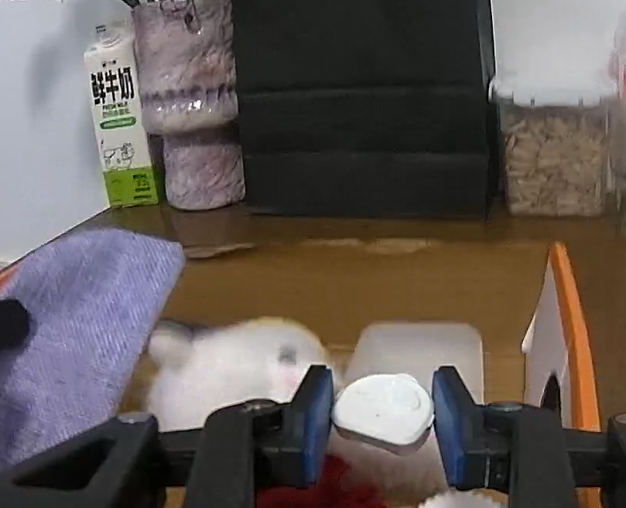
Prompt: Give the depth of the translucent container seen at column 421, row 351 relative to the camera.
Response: About 0.26 m

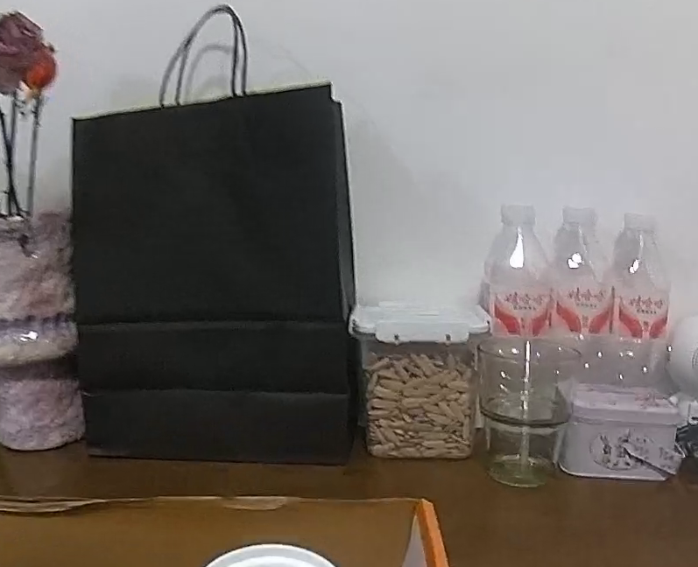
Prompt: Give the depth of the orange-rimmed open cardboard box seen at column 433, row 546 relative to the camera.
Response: About 0.27 m

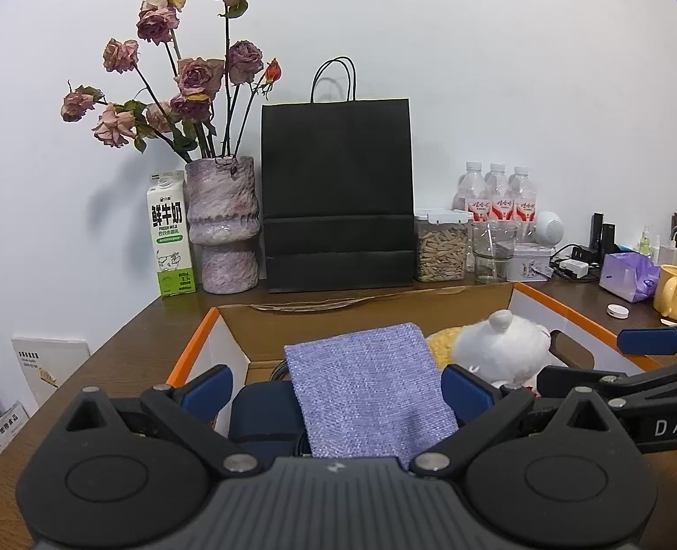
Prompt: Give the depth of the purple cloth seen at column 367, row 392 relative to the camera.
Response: About 0.19 m

